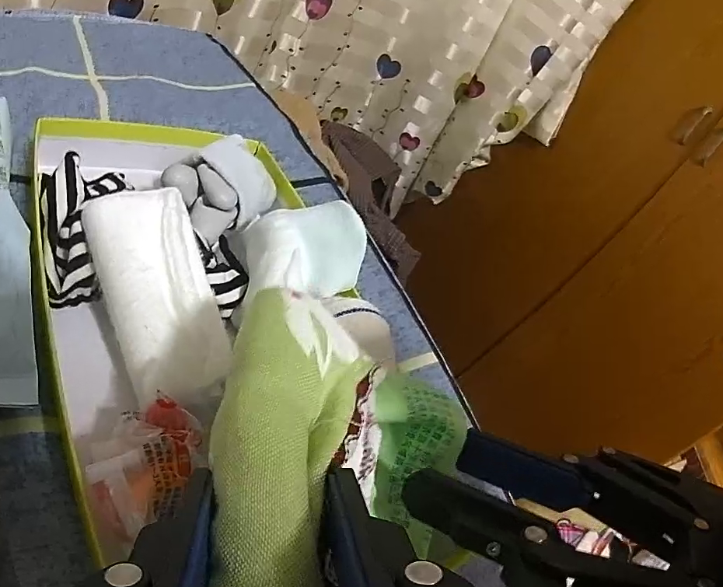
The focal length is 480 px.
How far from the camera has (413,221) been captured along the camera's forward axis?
3.653 ft

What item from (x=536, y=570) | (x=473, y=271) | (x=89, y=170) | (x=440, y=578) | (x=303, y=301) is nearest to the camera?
(x=440, y=578)

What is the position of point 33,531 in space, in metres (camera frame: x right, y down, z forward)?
(-0.110, 0.080, 0.119)

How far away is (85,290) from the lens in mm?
184

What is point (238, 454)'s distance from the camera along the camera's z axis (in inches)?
4.03

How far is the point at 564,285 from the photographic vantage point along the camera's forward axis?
893 mm

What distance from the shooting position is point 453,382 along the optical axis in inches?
11.63

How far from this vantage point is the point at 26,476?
130 mm

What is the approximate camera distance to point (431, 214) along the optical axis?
1079mm

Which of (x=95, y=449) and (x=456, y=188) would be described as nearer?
(x=95, y=449)

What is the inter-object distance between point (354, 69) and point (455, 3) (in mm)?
225

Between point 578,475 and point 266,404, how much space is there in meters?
0.123

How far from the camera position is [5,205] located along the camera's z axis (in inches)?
4.96

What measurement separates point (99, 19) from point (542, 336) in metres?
0.916

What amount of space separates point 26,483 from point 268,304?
109 mm

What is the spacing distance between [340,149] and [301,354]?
0.768 metres

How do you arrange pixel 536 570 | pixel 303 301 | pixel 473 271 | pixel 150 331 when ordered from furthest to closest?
pixel 473 271, pixel 150 331, pixel 303 301, pixel 536 570

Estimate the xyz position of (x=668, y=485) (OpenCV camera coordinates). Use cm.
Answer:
(12.9, 6.9, 15.3)

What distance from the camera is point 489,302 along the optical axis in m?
1.013

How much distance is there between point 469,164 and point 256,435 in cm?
90.0

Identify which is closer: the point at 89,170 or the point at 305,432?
the point at 305,432

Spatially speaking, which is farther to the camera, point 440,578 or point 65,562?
point 65,562

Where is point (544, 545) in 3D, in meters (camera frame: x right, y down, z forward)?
(0.056, 0.068, 0.116)
